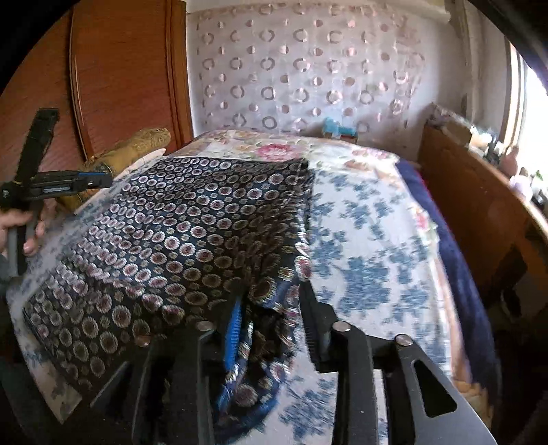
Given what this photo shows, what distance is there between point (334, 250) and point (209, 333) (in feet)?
0.590

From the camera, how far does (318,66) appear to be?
4.506ft

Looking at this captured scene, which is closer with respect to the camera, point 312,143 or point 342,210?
point 342,210

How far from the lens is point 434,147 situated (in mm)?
1279

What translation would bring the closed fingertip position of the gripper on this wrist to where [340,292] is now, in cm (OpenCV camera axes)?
(6.3, 1.8, 6.1)

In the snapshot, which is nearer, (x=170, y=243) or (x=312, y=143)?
(x=170, y=243)

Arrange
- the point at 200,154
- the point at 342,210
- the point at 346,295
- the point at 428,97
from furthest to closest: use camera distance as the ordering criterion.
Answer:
the point at 428,97 > the point at 200,154 > the point at 342,210 > the point at 346,295

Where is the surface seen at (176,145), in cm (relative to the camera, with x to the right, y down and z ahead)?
(-60.2, -56.4, 118.4)

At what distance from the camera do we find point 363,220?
0.881 ft

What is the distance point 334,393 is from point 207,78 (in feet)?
7.567

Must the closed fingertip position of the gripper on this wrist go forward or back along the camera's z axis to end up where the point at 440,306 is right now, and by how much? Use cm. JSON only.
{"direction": "forward", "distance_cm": 3.6}

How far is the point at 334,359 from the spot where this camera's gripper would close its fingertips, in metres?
0.066

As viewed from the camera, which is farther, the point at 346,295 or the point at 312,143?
the point at 312,143

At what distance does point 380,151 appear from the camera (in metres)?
1.193

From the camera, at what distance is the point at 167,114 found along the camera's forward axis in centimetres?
101.6

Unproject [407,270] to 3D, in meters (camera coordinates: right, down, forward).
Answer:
(0.152, 0.040, 0.204)

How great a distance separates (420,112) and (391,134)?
381 millimetres

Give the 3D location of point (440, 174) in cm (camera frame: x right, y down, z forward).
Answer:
(128.5, -46.0, 120.8)

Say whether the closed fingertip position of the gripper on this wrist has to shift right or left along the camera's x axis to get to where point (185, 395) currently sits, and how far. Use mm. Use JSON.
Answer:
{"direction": "left", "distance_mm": 26}

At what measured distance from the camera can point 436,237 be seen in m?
0.618

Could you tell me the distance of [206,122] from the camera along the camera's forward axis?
6.349 feet

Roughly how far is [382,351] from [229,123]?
2.220 metres

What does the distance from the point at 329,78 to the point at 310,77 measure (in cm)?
17.2

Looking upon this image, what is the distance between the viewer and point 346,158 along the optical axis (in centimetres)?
107.4

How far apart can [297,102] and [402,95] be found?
96.3 cm

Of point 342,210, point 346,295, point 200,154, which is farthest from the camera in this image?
point 200,154

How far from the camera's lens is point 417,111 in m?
1.343
